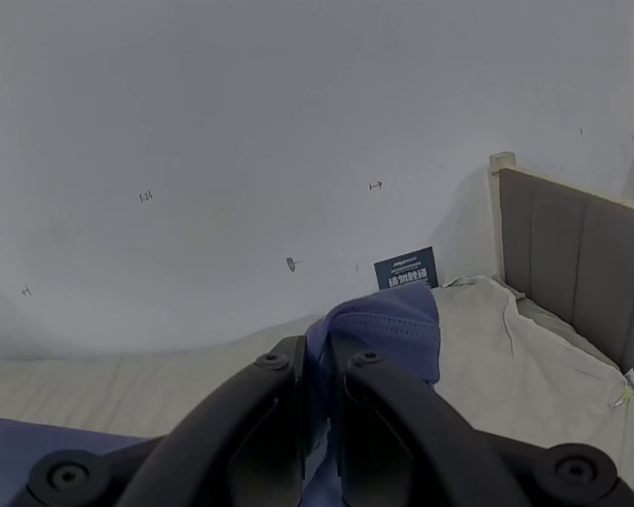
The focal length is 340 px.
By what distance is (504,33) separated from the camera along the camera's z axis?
0.723 meters

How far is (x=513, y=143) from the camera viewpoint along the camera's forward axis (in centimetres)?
84.4

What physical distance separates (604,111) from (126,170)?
1529 millimetres

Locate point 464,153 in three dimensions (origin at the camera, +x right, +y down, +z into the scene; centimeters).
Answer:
(40.8, -26.2, 84.8)

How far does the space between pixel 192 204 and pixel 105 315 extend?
513mm

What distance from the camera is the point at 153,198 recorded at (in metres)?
0.847

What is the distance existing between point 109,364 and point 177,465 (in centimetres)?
114.6

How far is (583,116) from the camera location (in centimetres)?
82.2

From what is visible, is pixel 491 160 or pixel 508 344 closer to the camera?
pixel 508 344

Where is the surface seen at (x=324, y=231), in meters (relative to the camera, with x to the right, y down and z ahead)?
(0.020, -0.059, 0.906)

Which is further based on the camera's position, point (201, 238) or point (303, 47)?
point (201, 238)

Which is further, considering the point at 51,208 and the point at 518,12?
the point at 51,208

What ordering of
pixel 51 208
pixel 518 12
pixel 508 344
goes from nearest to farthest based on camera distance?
1. pixel 508 344
2. pixel 518 12
3. pixel 51 208

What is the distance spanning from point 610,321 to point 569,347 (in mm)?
97

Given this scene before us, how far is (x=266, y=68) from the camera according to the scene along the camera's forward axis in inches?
29.19

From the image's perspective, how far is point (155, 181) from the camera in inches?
32.70

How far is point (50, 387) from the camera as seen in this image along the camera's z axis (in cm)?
83.1

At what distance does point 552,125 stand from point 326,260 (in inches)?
31.70

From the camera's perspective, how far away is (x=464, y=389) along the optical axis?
57.8 centimetres

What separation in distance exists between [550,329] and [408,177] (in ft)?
1.697

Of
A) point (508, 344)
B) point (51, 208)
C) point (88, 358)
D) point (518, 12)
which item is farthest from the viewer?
point (88, 358)

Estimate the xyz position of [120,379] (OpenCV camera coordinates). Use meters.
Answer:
(-0.565, 0.391, 0.863)

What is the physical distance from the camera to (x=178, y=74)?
73.1cm
